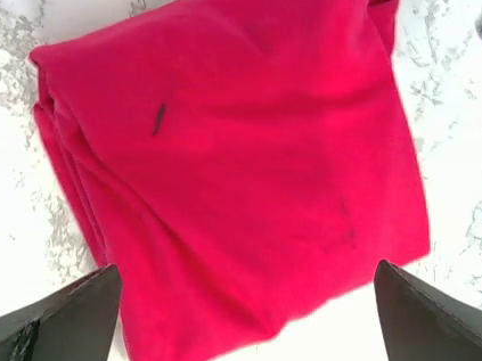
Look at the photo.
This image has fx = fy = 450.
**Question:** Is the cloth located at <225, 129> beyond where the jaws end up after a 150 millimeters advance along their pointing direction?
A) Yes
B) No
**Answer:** B

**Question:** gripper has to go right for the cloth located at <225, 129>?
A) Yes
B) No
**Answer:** B

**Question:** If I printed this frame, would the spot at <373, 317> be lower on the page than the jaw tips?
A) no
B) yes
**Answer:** B

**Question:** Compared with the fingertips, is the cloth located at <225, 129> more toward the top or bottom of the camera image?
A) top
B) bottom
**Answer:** A

